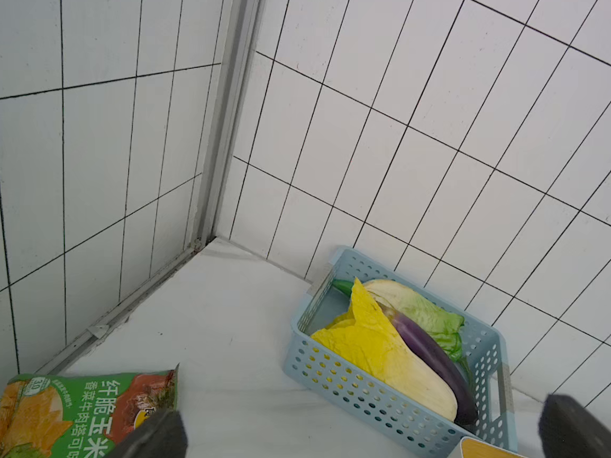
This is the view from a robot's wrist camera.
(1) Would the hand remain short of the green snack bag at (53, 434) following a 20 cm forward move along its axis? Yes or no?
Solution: no
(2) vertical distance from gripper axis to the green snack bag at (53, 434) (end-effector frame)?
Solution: Should be 19.7 cm down.
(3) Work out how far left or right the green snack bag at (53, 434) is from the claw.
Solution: Best guess: 24.2 cm left.
